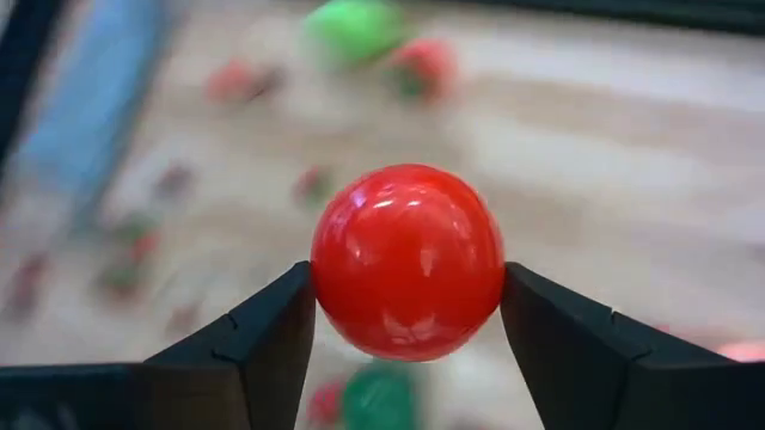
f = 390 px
Not the length, the width: how wide is the red round fruit at x=408, y=257? [cm]
4.8 centimetres
What's the camera depth reading for the red round fruit at x=408, y=257? [cm]
9.2 centimetres
